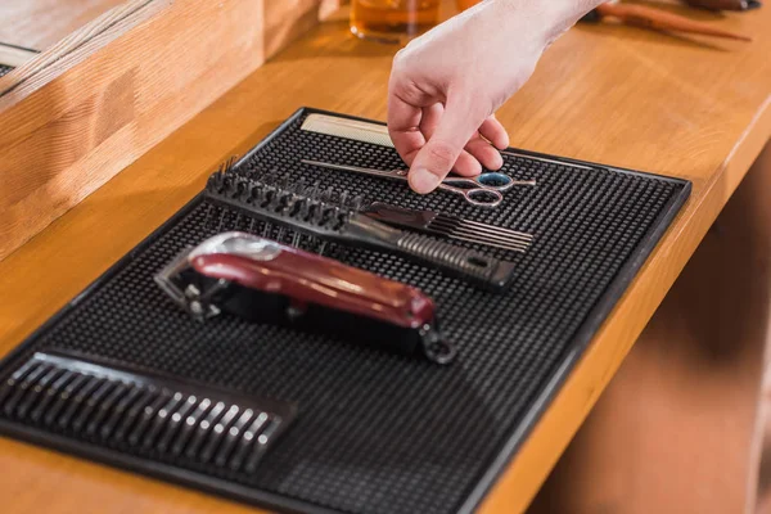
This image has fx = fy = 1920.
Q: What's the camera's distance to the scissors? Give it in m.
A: 1.33
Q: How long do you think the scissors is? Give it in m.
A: 0.16
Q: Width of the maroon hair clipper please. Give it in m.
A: 0.04
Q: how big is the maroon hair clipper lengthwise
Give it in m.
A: 0.18
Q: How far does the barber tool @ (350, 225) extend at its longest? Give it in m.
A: 0.20
